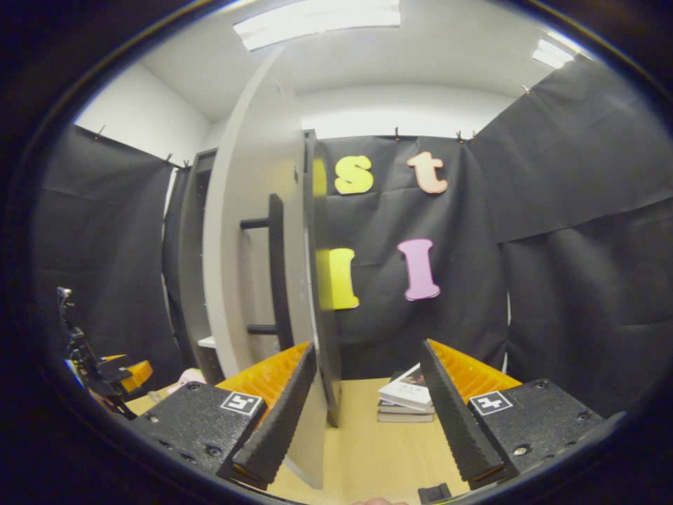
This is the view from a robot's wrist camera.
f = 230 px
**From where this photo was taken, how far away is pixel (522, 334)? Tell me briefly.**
About 60.9 cm.

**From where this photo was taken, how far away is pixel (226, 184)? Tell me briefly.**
About 14.2 cm.

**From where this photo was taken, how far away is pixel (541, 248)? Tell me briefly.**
About 54.1 cm.

